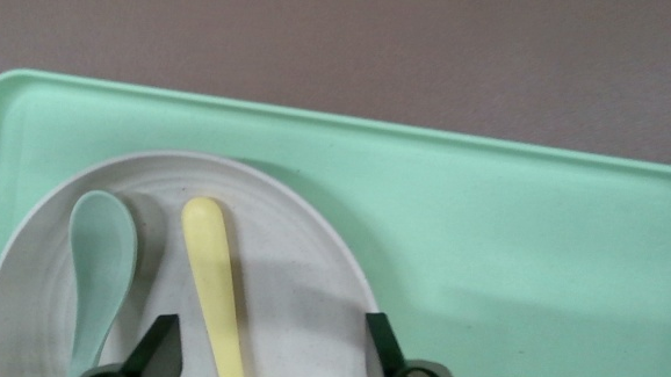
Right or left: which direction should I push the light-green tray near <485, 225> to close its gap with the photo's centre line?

left

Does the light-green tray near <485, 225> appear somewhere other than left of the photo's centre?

yes

